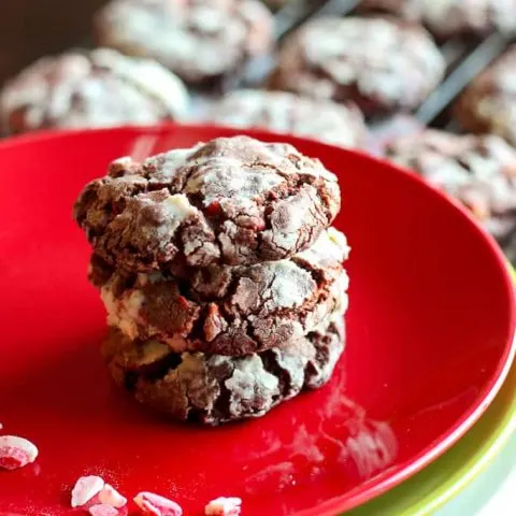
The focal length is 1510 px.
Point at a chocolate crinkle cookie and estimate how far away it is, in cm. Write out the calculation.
Pixel: (208, 205)
Endpoints: (76, 220), (339, 192)
Size in pixels = sqrt((339 - 76)^2 + (220 - 192)^2) = 264 px
Physical size: about 6.3 cm
Distance = focal length * physical size / size in pixels = 1510 * 6.3 / 264 = 36.0 cm
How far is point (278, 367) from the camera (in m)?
0.381
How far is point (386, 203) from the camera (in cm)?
45.0
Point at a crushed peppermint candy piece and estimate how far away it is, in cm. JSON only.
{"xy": [86, 489], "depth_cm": 35.3}
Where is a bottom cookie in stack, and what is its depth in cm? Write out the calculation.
Pixel: (223, 374)
Endpoints: (115, 381), (334, 366)
Size in pixels = sqrt((334 - 115)^2 + (381 - 366)^2) = 220 px
Physical size: about 5.5 cm
Distance = focal length * physical size / size in pixels = 1510 * 5.5 / 220 = 37.8 cm
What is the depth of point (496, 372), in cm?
37.0
